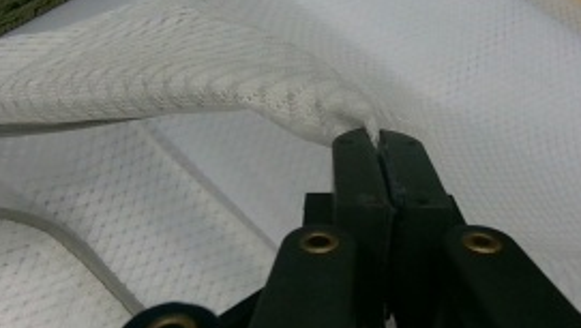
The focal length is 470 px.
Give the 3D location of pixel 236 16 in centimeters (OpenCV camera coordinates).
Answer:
(-3.5, -9.9, 31.1)

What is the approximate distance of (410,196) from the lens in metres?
0.081

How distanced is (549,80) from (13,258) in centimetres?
32.6

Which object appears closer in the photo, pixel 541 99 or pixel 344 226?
pixel 344 226

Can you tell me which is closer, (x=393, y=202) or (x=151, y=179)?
(x=393, y=202)

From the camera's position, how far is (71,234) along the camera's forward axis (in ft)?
0.790

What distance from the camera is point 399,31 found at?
1.016 feet

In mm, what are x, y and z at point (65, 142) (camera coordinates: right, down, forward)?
(-119, -12, 259)

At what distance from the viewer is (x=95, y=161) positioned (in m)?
0.257

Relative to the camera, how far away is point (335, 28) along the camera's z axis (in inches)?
12.16

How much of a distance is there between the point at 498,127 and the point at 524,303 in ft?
0.801

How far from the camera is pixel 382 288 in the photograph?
0.082 m

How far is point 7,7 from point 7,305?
171mm

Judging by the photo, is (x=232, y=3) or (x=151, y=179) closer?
(x=151, y=179)

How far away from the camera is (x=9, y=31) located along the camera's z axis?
0.974ft

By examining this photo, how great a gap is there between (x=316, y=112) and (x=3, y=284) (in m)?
0.189

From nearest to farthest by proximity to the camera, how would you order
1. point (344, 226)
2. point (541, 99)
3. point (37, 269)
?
point (344, 226) → point (37, 269) → point (541, 99)

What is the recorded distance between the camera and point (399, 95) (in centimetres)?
28.5

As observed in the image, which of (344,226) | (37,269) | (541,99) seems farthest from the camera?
(541,99)

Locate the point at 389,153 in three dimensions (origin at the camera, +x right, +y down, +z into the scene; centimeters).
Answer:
(2.1, -0.2, 9.9)

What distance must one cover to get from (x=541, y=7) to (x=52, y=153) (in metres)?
0.337

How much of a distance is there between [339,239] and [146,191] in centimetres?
19.5

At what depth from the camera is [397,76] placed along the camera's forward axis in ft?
0.959
